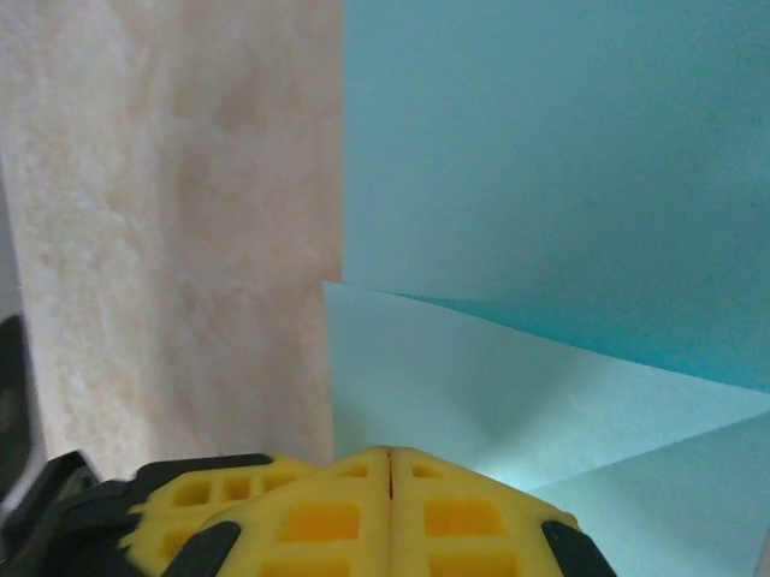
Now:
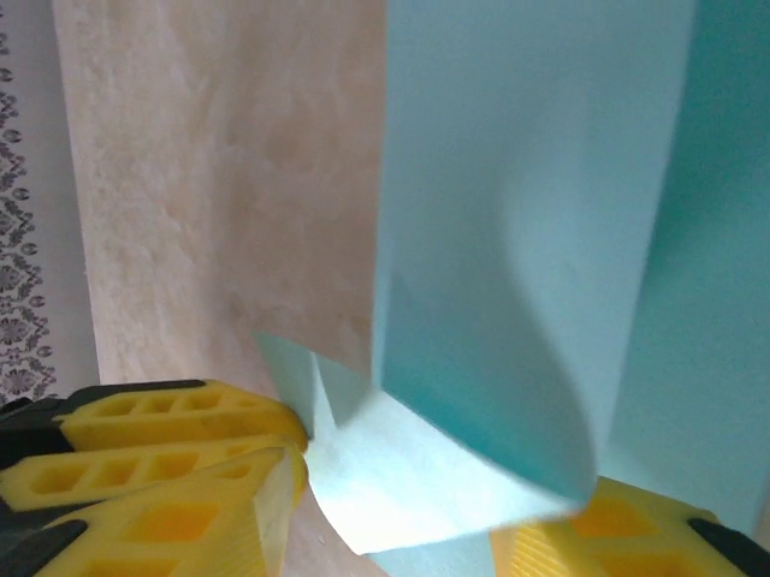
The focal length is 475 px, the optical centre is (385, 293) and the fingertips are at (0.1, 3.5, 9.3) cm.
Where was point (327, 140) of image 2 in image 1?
[285, 96]
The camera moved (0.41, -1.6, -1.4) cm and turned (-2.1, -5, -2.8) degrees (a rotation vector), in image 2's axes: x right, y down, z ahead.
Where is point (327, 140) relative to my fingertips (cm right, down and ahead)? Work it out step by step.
Match in image 1: (285, 96)
Lens distortion: small
Corrected for the turn = (285, 96) rotated by (2.1, 5, 2.8) degrees = (336, 74)
Disparity in y = 74 - 140 = -66 px
Pixels from centre = 74 - 293 = -219 px
Depth = (focal length * move down - pixels from centre * move ahead) / disparity = (475 * (-1.6) - (-219) * (-1.4)) / (-66) = (-760 - 306.6) / (-66) = -1066.6 / (-66) = 16.2 cm
Right of the camera = (x - centre x) * depth / focal length = (327 - 385) * 16.2 / 475 = -2.0 cm
Down from the camera = (y - centre y) * depth / focal length = (140 - 293) * 16.2 / 475 = -5.2 cm
Offset = (right, down, depth) - fingertips = (-2.0, -5.2, 16.2) - (0.1, 3.5, 9.3) = (-2.1, -8.7, 6.9) cm
Between the fingers? no
